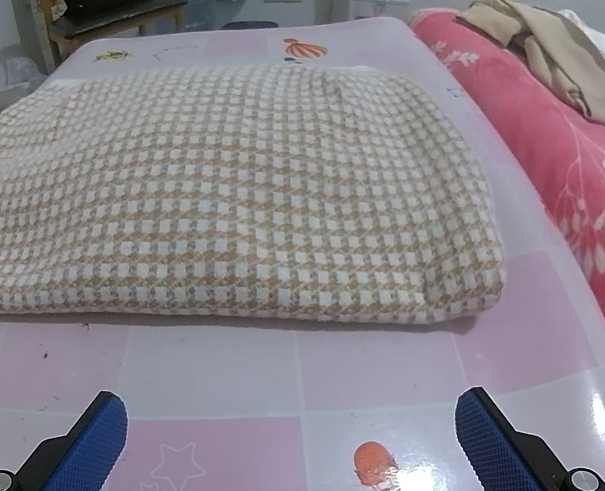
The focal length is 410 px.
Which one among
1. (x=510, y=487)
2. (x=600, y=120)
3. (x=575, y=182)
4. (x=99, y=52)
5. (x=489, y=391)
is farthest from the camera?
(x=99, y=52)

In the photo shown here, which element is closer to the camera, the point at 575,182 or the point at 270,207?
the point at 270,207

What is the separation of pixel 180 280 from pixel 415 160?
7.65 inches

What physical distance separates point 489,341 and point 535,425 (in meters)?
0.061

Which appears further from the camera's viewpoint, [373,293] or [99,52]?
[99,52]

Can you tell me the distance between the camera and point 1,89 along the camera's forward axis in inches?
43.58

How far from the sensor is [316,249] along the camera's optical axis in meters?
0.245

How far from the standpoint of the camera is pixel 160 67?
509 millimetres

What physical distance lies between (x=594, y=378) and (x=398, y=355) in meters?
0.136

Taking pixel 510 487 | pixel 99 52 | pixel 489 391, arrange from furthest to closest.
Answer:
pixel 99 52 → pixel 489 391 → pixel 510 487

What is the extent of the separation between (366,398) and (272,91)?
24.4 cm

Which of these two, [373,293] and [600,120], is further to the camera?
[600,120]

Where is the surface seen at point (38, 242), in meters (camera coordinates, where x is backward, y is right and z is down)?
(-0.242, -0.182, -0.006)

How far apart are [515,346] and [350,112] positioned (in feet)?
0.681

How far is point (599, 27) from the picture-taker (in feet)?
5.113

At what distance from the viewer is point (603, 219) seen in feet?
0.955

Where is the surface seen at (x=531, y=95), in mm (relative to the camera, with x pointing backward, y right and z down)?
(-422, 277, -188)

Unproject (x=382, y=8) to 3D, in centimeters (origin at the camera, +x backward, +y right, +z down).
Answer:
(-144.0, 32.5, -96.2)

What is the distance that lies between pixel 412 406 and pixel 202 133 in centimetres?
21.7

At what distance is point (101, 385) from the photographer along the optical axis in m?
0.196

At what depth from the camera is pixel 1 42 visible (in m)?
1.208

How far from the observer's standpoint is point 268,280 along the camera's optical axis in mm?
224

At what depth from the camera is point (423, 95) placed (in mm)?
345
